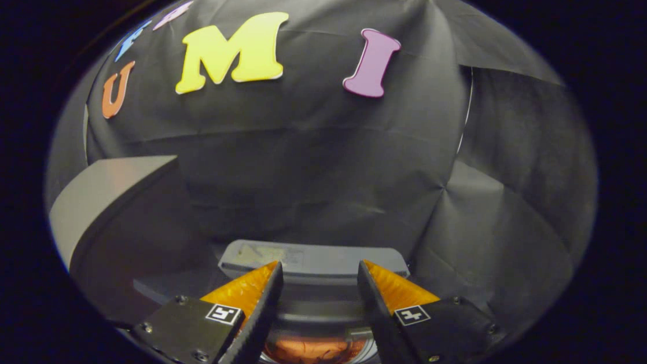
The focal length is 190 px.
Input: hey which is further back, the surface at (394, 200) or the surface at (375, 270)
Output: the surface at (394, 200)
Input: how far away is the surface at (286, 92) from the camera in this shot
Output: 46.6 cm
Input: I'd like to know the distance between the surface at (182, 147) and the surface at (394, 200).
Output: 78.6 cm
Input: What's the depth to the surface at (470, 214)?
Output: 46.3 cm
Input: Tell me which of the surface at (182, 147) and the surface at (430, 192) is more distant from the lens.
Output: the surface at (430, 192)
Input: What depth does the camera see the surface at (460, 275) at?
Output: 43.5 cm
